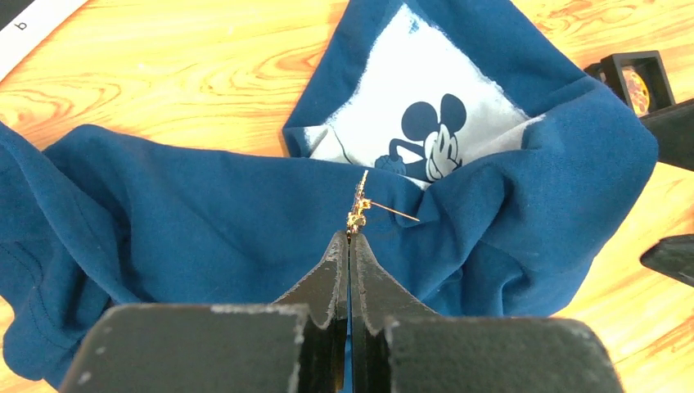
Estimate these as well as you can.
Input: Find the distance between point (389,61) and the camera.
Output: The photo places point (389,61) at a depth of 236 mm.
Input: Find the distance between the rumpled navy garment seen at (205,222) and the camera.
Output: The photo places the rumpled navy garment seen at (205,222) at a depth of 202 mm.
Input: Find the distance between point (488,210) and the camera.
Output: The photo places point (488,210) at a depth of 190 mm.
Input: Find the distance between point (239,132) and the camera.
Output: The photo places point (239,132) at a depth of 242 mm.
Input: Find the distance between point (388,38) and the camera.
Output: The photo places point (388,38) at a depth of 236 mm.
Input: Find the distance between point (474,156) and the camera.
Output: The photo places point (474,156) at a depth of 238 mm.
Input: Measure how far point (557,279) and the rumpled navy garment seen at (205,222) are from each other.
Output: Point (557,279) and the rumpled navy garment seen at (205,222) are 203 mm apart.
